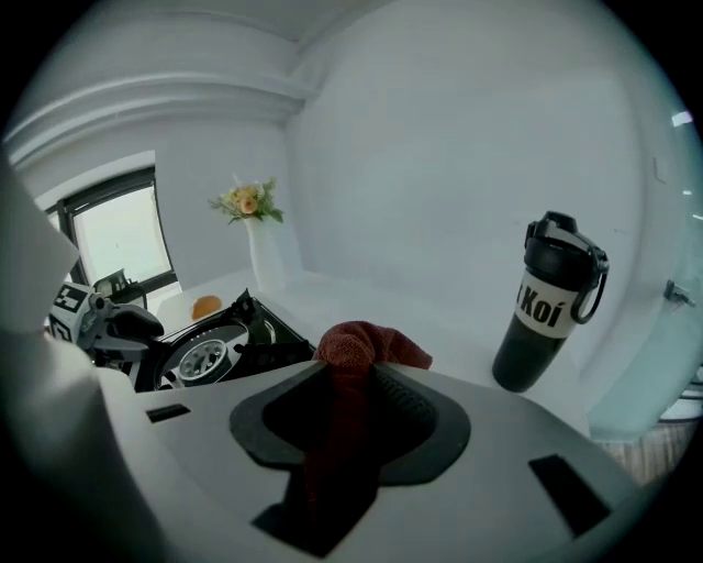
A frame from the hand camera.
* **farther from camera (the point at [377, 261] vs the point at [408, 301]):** point at [377, 261]
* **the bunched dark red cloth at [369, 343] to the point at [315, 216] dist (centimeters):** 132
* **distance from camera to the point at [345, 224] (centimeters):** 109
